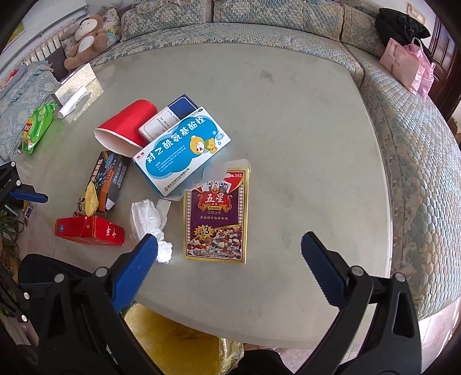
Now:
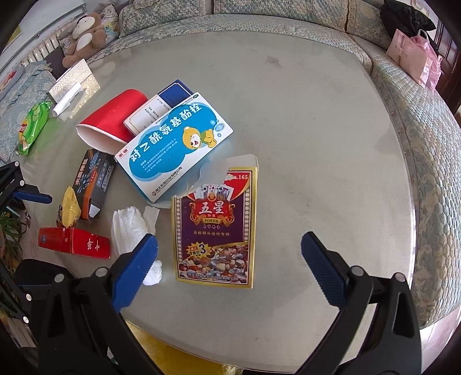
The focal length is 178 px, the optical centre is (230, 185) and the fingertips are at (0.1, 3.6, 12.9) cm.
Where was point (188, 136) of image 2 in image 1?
[194, 144]
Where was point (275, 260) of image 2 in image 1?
[265, 242]
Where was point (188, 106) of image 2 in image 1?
[195, 119]
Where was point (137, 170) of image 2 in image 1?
[152, 169]
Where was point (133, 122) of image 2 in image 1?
[147, 129]
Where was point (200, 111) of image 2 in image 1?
[204, 123]
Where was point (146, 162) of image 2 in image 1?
[160, 163]
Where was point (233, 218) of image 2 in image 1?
[230, 205]
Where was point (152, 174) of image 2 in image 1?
[165, 173]
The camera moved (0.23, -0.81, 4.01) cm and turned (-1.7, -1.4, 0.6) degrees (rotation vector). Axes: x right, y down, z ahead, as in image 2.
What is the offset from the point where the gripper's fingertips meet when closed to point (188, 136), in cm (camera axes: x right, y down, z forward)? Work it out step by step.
In image 1: (194, 144)
Lens distortion: small
Without the rotation = (194, 144) rotated by (1.7, 1.4, -0.6) degrees = (198, 139)
Shift in x = 198 − 188 = 10 px
Pixels from centre = 198 − 230 = -32 px
Depth = (focal length × move right − pixels from centre × move ahead) / shift = (178 × 0.23 − (-32) × 4.01) / 10 = (40.94 − (-128.32)) / 10 = 169.26 / 10 = 16.9 cm
Right of the camera ≈ -4.3 cm
Down from the camera ≈ -4.8 cm
From the fingertips = (right, down, depth) − fingertips = (-4.3, -4.8, 16.9) − (0.1, 3.6, 12.9) = (-4.4, -8.4, 4.0) cm
If I closed now, would that point be between the fingertips? no
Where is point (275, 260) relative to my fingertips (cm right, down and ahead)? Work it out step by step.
In image 1: (265, 242)
Lens distortion: too large to triangulate
Estimated depth ≈ 13.7 cm
Right of the camera ≈ 3.8 cm
Down from the camera ≈ 6.3 cm
From the fingertips = (right, down, depth) − fingertips = (3.8, 6.3, 13.7) − (0.1, 3.6, 12.9) = (3.7, 2.7, 0.8) cm
If I closed now, would that point be between the fingertips? no
